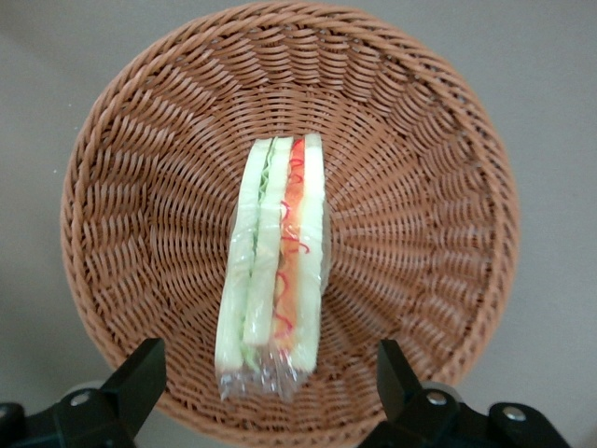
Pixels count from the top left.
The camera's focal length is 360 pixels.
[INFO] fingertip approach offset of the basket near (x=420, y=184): 11.3 centimetres
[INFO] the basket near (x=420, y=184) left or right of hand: right
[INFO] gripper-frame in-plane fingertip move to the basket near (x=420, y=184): 10.0 centimetres to the right / 6.7 centimetres up
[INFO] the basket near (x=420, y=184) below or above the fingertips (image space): above
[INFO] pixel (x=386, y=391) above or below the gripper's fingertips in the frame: below
